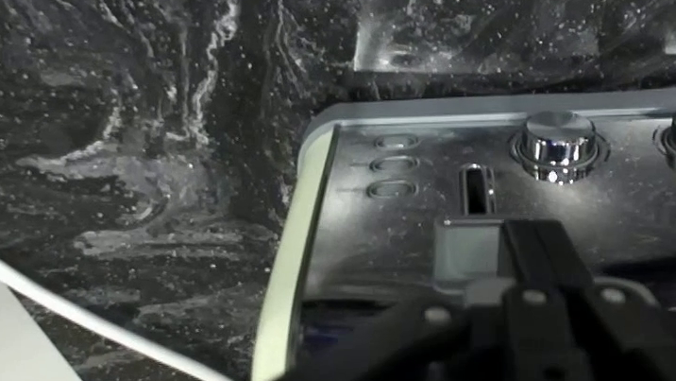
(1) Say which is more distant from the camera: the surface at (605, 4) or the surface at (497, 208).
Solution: surface at (605, 4)
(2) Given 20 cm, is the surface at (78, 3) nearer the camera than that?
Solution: No
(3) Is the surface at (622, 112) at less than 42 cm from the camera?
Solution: Yes
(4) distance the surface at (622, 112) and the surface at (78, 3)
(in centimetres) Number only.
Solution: 23.4
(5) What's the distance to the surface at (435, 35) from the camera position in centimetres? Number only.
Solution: 29.8
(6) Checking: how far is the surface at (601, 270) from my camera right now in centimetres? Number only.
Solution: 22.1
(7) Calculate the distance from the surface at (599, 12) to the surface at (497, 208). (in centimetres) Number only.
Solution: 11.0
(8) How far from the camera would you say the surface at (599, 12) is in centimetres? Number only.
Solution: 28.8
